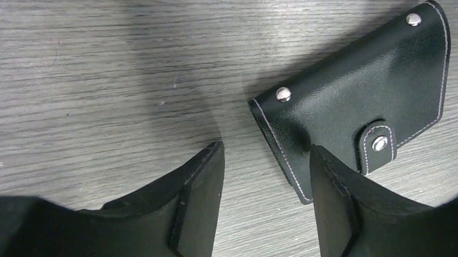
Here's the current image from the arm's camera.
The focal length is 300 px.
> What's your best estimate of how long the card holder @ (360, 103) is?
10.7 centimeters
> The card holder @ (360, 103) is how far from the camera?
15.3 centimeters
